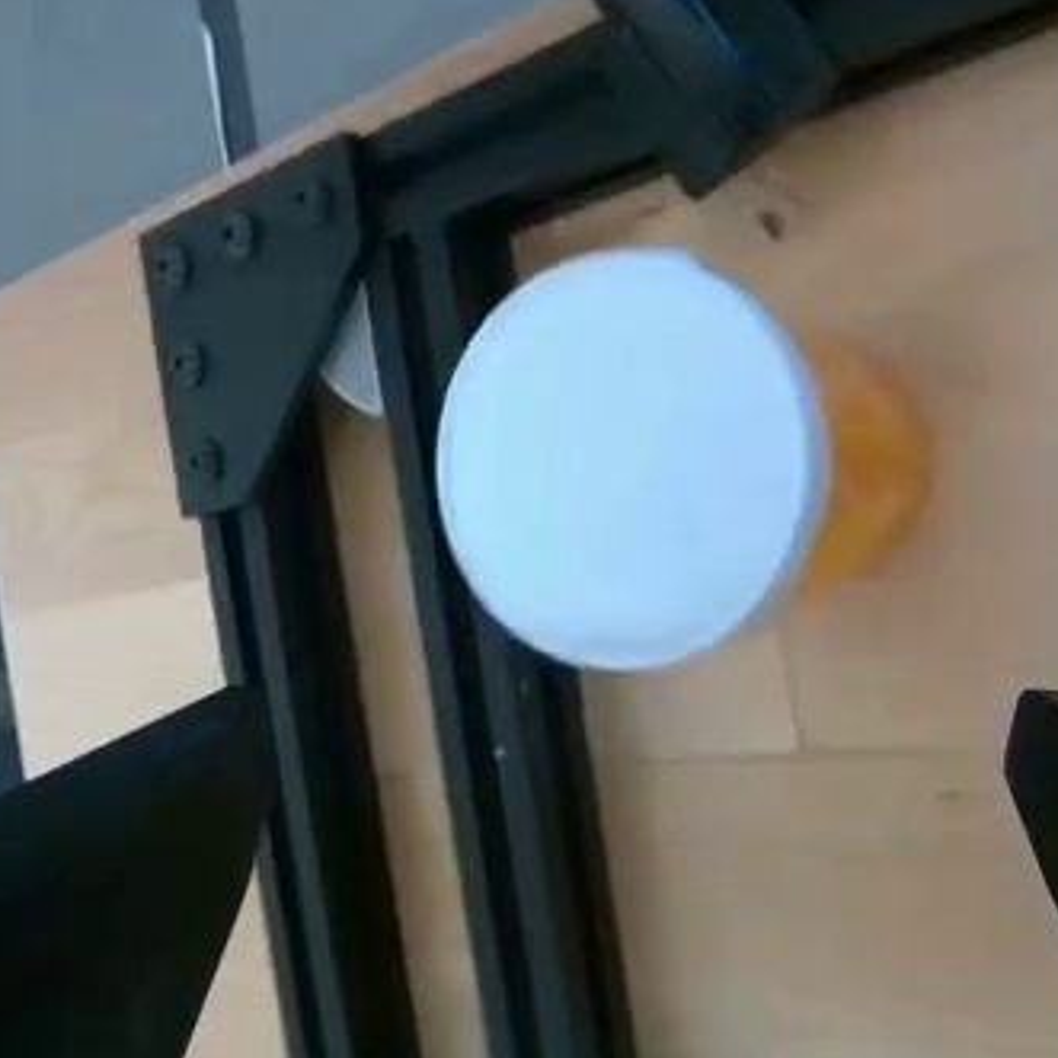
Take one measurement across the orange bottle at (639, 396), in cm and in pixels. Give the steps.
Actual span ≈ 4.3 cm
Edge pixels: (567, 261), (756, 617)
Apparent span = sqrt((756 - 567)^2 + (617 - 261)^2) = 403 px
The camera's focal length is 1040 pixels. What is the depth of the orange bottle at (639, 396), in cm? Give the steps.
Distance = focal length * actual span / apparent span = 1040 * 4.3 / 403 = 11.1 cm
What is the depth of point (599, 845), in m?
0.195
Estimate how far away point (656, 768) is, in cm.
18.9
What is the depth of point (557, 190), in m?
0.173
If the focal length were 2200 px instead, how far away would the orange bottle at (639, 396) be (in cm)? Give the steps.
Distance = focal length * actual span / apparent span = 2200 * 4.3 / 403 = 23.5 cm
